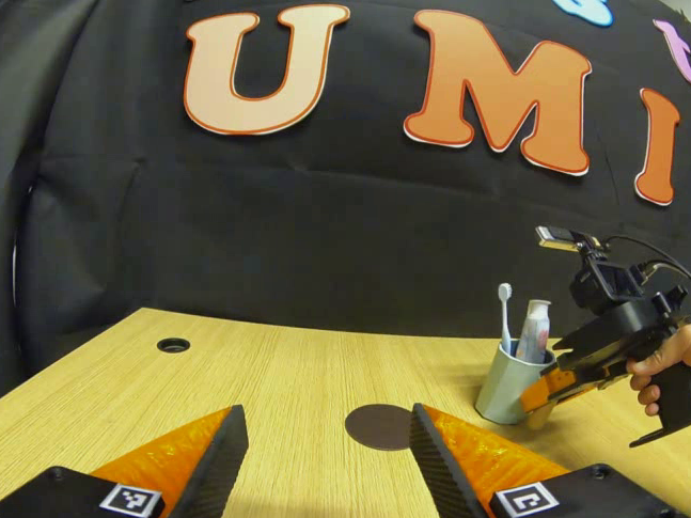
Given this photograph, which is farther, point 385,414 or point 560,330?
point 560,330

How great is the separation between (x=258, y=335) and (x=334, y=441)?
1.024ft

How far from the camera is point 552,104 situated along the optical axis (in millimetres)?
513

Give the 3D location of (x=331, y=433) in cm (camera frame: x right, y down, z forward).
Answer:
(-1.4, 23.0, 35.1)

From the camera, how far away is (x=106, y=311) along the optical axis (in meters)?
0.58

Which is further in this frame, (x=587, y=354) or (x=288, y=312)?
(x=288, y=312)

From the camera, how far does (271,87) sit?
1.690 ft

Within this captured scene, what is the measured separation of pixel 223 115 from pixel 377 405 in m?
0.58

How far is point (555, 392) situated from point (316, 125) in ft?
1.85

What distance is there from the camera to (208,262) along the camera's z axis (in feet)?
2.00

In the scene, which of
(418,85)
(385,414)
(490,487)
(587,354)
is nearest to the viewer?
(490,487)

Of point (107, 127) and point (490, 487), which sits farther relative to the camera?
point (107, 127)

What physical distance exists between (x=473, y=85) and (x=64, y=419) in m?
0.83

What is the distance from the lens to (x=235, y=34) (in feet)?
1.58

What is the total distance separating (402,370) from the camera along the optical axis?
0.54 metres

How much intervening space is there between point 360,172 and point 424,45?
0.995 feet

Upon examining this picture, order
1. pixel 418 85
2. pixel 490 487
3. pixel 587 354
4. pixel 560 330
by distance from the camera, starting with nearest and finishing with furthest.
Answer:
pixel 490 487 < pixel 587 354 < pixel 418 85 < pixel 560 330

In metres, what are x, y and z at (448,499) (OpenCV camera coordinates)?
(0.036, 0.090, 0.083)

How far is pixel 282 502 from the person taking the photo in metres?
0.23

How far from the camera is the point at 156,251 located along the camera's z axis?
1.948 feet

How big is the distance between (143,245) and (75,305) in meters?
0.21

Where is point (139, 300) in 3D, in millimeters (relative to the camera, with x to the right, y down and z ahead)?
(-432, 95, 619)

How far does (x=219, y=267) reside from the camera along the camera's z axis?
24.10 inches
